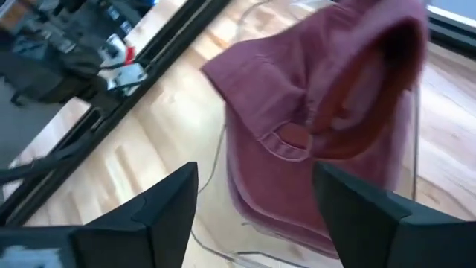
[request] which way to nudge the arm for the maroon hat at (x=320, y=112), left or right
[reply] Right
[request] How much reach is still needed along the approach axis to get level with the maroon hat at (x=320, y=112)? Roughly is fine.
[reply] Approximately 8 centimetres
